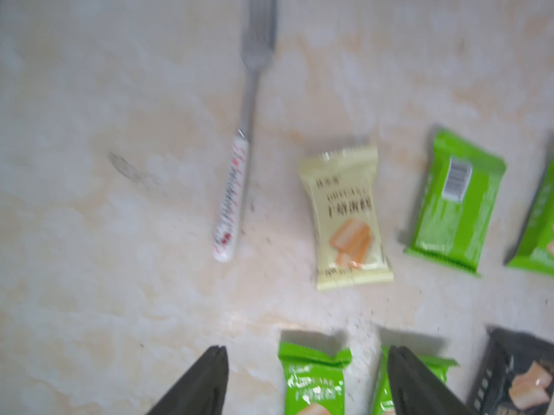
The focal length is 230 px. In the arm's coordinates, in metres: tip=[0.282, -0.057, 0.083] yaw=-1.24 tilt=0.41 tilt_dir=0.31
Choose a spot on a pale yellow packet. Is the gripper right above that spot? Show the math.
Pale yellow packet: pixel (349, 217)
Going straight down, the gripper lands at: (295, 280)
Gap right in the picture ≈ 0.036 m
Gap up in the picture ≈ 0.045 m
Picture right, in the arm's axes = (cos(yaw), sin(yaw)) = (cos(-1.24), sin(-1.24)) = (0.325, -0.946)
Picture up, in the arm's axes = (-sin(yaw), cos(yaw)) = (0.946, 0.325)
Move = gap right × picture right + gap up × picture up = 0.036 × (0.325, -0.946) + 0.045 × (0.946, 0.325) = (0.054, -0.019) m
New position = tip + move = (0.282, -0.057) + (0.054, -0.019) = (0.336, -0.076) m
Length of the move = √(0.054² + (-0.019)²) = 0.057 m
Lined up (within 0.02 m)? 0.057 ≥ 0.02, so no
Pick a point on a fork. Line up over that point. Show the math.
Fork: pixel (245, 125)
Going straight down, the gripper lands at: (295, 280)
Gap right in the picture ≈ -0.035 m
Gap up in the picture ≈ 0.105 m
Picture right, in the arm's axes = (cos(yaw), sin(yaw)) = (cos(-1.24), sin(-1.24)) = (0.325, -0.946)
Picture up, in the arm's axes = (-sin(yaw), cos(yaw)) = (0.946, 0.325)
Move = gap right × picture right + gap up × picture up = -0.035 × (0.325, -0.946) + 0.105 × (0.946, 0.325) = (0.088, 0.067) m
New position = tip + move = (0.282, -0.057) + (0.088, 0.067) = (0.370, 0.010) m
Length of the move = √(0.088² + 0.067²) = 0.111 m
Lined up to begin with (within 0.02 m)? 0.111 ≥ 0.02, so no
